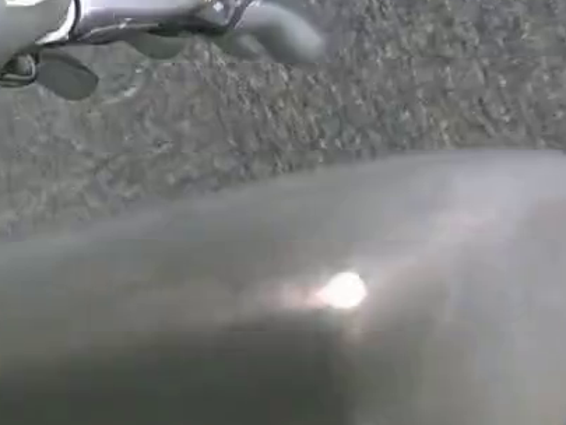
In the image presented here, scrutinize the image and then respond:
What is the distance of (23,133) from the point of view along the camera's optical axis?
2.139 feet

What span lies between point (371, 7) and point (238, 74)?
0.135 meters

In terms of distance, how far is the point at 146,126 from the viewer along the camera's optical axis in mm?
615

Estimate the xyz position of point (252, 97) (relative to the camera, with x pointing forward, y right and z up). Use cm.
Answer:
(58.6, -3.2, 11.2)

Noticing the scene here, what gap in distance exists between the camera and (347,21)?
0.559 meters

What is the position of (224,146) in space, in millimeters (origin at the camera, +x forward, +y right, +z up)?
(597, -60, 66)

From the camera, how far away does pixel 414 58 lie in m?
0.549

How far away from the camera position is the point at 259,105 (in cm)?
58.5

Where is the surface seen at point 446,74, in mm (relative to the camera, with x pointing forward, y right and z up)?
(545, 137, 119)

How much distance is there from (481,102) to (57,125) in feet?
1.406

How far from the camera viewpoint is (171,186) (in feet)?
2.015

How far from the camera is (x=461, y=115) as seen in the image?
54.5 cm

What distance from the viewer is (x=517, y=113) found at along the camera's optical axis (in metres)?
0.536

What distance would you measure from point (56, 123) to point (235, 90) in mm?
213

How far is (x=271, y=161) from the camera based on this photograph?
0.587 metres

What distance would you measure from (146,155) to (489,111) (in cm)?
32.7
